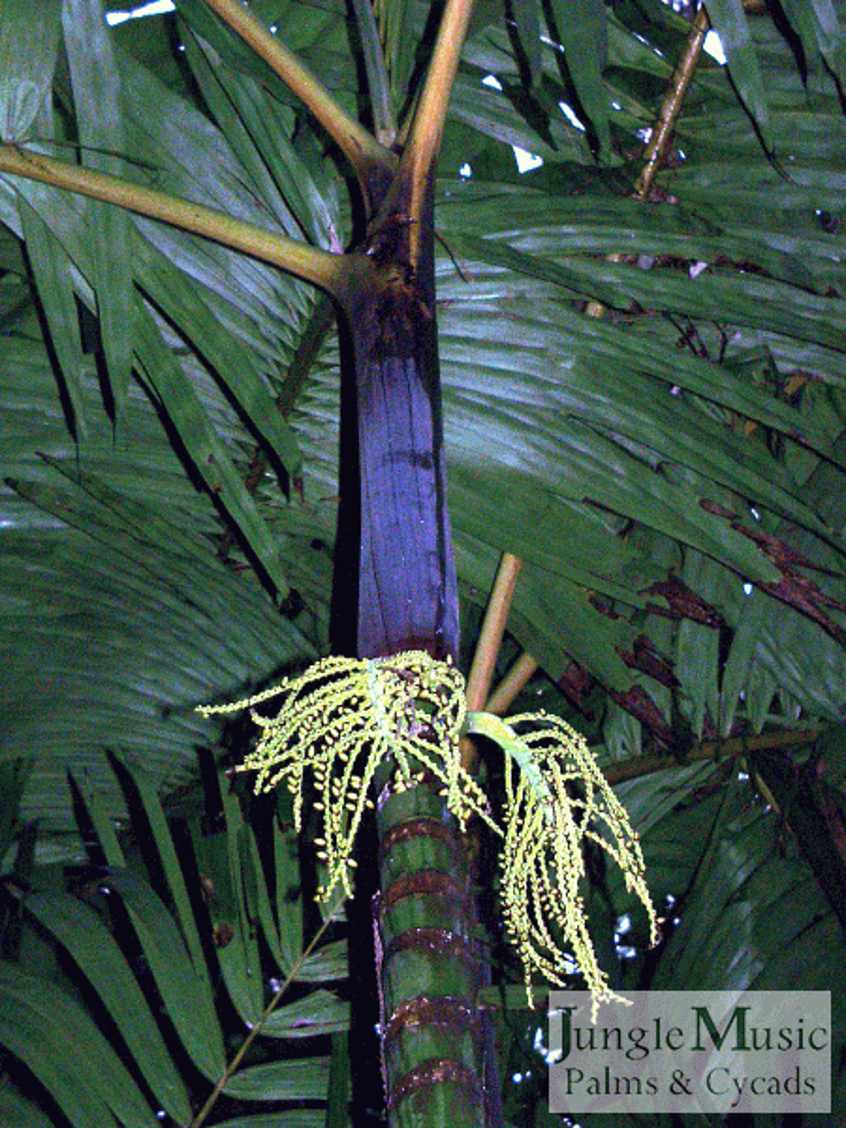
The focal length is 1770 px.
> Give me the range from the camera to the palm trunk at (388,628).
The depth is 172cm.
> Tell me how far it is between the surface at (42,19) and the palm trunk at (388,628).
Approximately 88cm.
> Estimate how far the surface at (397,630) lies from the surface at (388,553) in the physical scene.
roughly 8cm
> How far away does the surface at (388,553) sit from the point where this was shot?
I'd estimate 175cm.
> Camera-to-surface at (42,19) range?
Around 206cm.
